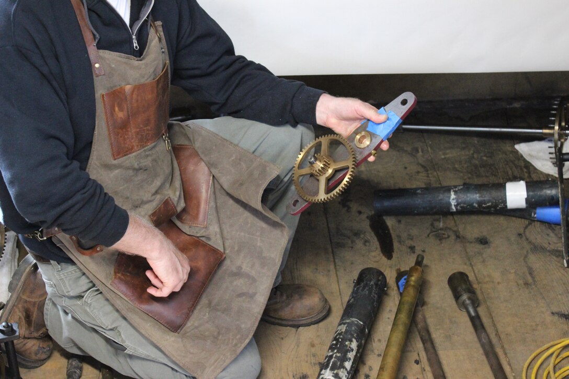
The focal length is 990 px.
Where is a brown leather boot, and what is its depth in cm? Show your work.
Pixel: (295, 306)
Edge pixels: (264, 308), (329, 303)
Apparent size = sqrt((329 - 264)**2 + (308 - 303)**2) = 65 px
True size ~ 19.6 cm
Depth = focal length * true size / apparent size = 990 * 19.6 / 65 = 298.5 cm
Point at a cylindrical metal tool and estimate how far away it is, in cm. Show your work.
Pixel: (467, 199)
Edge pixels: (373, 203), (557, 194)
Apparent size = sqrt((557 - 373)**2 + (203 - 194)**2) = 184 px
True size ~ 61.6 cm
Depth = focal length * true size / apparent size = 990 * 61.6 / 184 = 331.4 cm
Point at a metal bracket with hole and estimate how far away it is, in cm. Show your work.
Pixel: (360, 150)
Edge pixels: (287, 207), (414, 96)
Apparent size = sqrt((414 - 287)**2 + (207 - 96)**2) = 169 px
True size ~ 44.2 cm
Depth = focal length * true size / apparent size = 990 * 44.2 / 169 = 258.9 cm
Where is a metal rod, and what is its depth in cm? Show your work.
Pixel: (401, 322)
Edge pixels: (385, 378), (421, 255)
Apparent size = sqrt((421 - 385)**2 + (378 - 255)**2) = 128 px
True size ~ 36.6 cm
Depth = focal length * true size / apparent size = 990 * 36.6 / 128 = 283.1 cm
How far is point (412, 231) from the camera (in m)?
3.32
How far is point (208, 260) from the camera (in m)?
2.67
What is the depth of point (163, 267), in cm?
247.9
